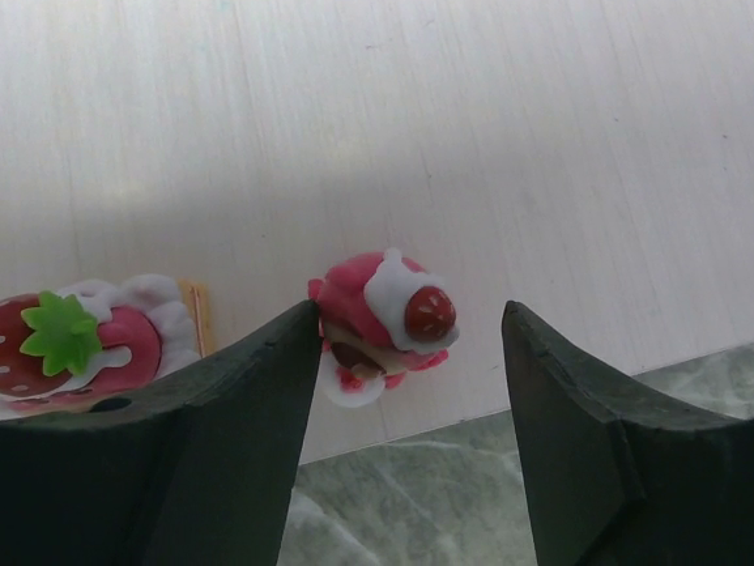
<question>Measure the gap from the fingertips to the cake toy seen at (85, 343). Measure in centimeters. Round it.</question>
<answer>8 cm</answer>
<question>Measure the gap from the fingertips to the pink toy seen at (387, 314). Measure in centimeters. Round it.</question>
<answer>2 cm</answer>
